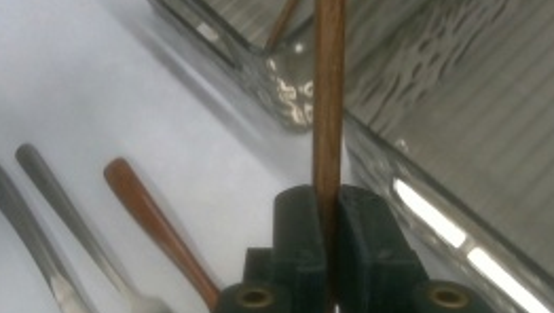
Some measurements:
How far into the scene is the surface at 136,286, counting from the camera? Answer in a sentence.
The depth at the surface at 136,286 is 23.8 cm.
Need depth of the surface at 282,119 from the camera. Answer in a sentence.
In camera coordinates, the surface at 282,119 has a depth of 24.7 cm.
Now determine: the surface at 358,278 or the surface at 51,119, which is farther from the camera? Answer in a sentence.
Ranking the surface at 358,278 and the surface at 51,119 by depth, the farther comes out as the surface at 51,119.
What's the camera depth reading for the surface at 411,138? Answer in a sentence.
The estimated depth of the surface at 411,138 from the camera is 23.8 cm.
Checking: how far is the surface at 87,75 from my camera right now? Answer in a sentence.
The surface at 87,75 has a depth from the camera of 30.2 cm.
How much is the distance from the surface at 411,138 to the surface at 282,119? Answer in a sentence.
distance from the surface at 411,138 to the surface at 282,119 is roughly 6.8 cm
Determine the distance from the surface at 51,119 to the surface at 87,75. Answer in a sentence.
The Euclidean distance from the surface at 51,119 to the surface at 87,75 measures 3.6 cm.
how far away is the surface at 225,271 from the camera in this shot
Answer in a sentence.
The surface at 225,271 has a depth from the camera of 23.1 cm.
